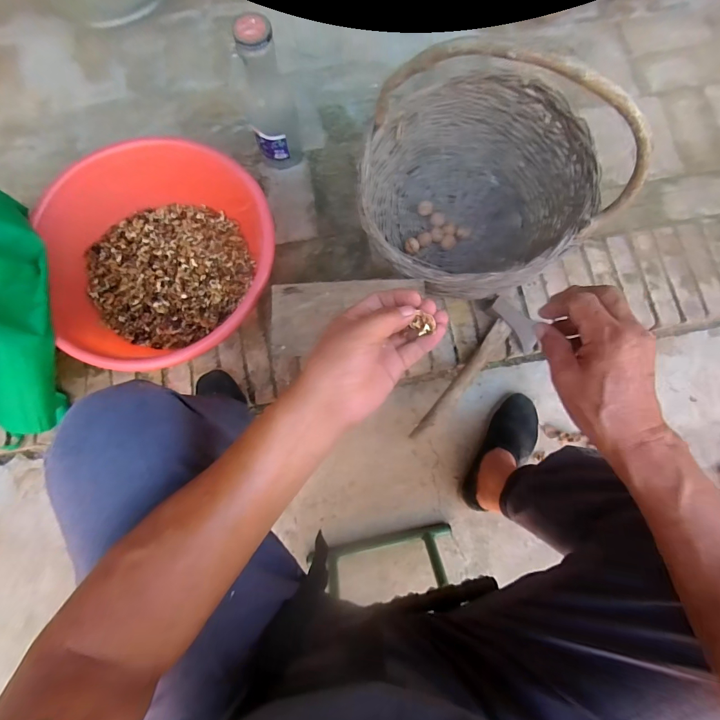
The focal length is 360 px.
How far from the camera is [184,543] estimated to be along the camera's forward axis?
25.9 cm

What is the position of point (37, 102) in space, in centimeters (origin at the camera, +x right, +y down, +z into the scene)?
(-80.3, -64.2, 91.0)

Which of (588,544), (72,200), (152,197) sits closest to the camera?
(588,544)

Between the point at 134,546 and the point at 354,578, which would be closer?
the point at 134,546

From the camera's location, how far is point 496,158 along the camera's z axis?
2.682 feet

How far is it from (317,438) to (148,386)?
171mm

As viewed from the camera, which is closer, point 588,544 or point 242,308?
point 588,544

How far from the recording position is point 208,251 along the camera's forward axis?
2.635ft

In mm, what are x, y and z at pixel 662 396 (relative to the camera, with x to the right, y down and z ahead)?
(688, 83, 831)

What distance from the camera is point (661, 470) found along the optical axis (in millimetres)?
283

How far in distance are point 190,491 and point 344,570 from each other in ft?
1.868

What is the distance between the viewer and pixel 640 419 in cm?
29.6

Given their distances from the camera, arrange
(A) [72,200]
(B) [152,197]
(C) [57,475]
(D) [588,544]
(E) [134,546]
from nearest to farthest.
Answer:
(E) [134,546]
(C) [57,475]
(D) [588,544]
(A) [72,200]
(B) [152,197]

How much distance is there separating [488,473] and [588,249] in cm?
57.8

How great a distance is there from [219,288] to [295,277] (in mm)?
167

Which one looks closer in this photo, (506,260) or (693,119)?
(506,260)

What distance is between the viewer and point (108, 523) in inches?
11.34

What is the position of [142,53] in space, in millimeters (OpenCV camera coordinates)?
(-568, -801, 955)

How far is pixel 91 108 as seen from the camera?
0.923 m

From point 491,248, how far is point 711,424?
622mm

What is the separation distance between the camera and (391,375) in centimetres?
35.9

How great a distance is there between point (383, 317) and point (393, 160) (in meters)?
0.591

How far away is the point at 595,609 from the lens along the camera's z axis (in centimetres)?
37.3
